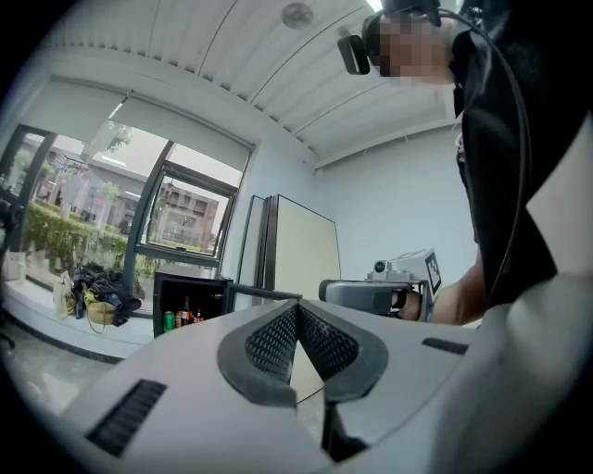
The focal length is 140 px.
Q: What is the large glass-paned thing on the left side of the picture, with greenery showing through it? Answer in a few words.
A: A window
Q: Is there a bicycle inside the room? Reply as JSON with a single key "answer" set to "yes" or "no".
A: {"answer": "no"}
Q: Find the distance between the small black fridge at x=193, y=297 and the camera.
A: Its depth is about 67cm.
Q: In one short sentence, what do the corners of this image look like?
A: The corners are dark, as the wide-angle lens leaves a black rounded border.
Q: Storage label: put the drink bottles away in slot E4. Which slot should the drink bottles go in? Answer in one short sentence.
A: The drink bottles should go in slot E4.
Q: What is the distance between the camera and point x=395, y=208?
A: The depth is 124cm.
